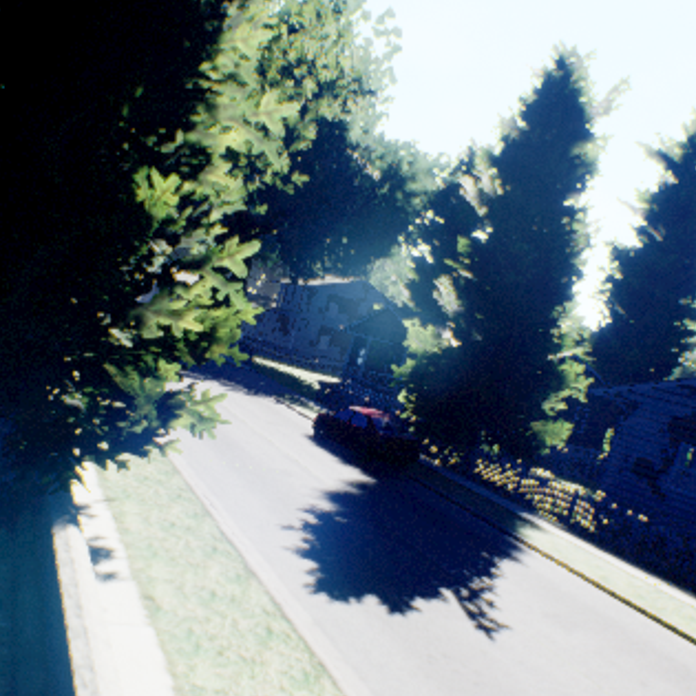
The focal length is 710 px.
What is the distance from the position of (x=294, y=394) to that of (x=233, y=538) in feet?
93.6

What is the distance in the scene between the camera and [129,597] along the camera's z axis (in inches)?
335

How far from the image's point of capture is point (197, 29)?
9.56 meters

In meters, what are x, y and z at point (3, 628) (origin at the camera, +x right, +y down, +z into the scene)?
(-3.66, 2.99, 7.16)

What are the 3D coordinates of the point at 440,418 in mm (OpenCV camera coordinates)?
(3316, 2646, 25696)

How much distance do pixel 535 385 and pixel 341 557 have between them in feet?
49.6

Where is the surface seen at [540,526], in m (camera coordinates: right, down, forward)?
(5.55, 5.27, 20.56)

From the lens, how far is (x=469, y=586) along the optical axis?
13221 millimetres

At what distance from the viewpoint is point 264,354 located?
2668 inches

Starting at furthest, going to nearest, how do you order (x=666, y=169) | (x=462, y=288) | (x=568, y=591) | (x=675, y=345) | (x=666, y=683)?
(x=666, y=169)
(x=675, y=345)
(x=462, y=288)
(x=568, y=591)
(x=666, y=683)

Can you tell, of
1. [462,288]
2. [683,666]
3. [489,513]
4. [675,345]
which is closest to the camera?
[683,666]

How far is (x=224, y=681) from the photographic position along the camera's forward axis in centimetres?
717

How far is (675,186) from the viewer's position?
161 ft

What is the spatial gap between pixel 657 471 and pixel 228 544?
57.2ft

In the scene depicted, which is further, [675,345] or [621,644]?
[675,345]

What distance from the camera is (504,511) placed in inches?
845

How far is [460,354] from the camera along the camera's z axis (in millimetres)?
25004

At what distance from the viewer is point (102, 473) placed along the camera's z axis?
13505 mm

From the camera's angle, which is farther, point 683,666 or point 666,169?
point 666,169

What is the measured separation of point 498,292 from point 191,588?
1904 centimetres

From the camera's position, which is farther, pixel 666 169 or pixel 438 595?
pixel 666 169

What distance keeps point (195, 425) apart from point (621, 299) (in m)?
45.9

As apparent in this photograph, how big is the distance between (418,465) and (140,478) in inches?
549
